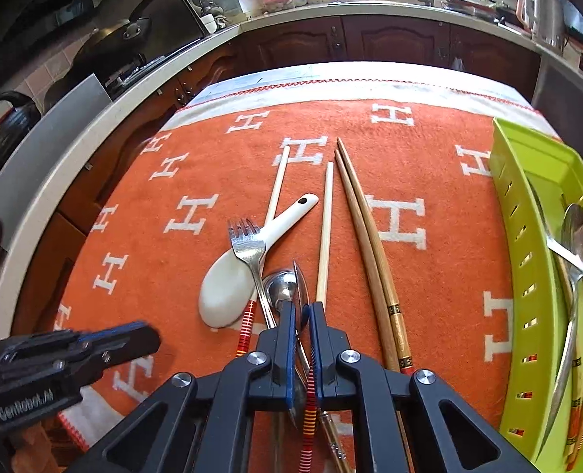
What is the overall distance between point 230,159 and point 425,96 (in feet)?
0.848

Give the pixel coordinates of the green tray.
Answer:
(516, 224)

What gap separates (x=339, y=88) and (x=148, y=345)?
35.1cm

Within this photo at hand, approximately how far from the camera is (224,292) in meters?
0.144

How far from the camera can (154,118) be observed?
42.8 centimetres

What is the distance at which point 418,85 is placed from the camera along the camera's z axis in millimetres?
266

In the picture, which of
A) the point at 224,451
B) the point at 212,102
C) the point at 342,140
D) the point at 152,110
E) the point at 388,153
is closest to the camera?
the point at 224,451

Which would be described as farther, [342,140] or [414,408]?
[342,140]

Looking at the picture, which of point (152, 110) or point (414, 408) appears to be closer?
point (414, 408)

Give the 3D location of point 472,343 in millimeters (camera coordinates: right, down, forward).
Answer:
(104, 61, 102)

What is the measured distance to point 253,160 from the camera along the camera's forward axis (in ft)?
0.765

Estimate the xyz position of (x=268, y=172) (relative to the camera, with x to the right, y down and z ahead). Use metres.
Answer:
(-0.021, -0.058, 0.216)

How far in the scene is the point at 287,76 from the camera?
36.8 centimetres

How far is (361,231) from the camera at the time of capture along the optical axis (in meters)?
0.155

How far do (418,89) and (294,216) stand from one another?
0.270m

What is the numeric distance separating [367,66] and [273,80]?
0.166m

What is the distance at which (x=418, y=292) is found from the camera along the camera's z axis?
129mm

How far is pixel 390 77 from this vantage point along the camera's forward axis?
292 mm

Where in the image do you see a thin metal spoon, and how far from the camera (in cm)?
(302, 286), 14.6 cm
